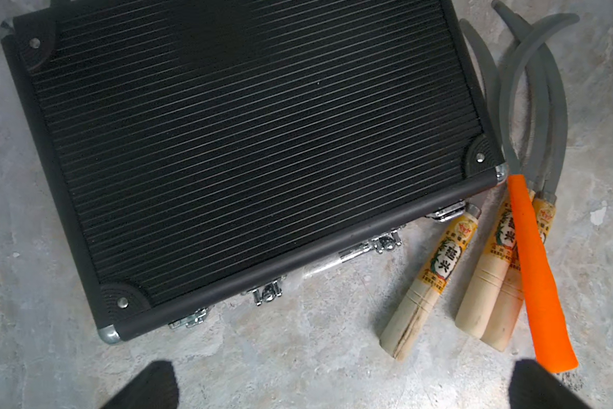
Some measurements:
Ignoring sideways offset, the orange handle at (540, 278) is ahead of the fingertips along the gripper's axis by 0.15 m.
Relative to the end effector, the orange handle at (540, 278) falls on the right.
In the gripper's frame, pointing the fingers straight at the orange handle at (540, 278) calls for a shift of 0.16 m right and 0.11 m down.
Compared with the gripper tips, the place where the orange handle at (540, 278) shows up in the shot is higher.
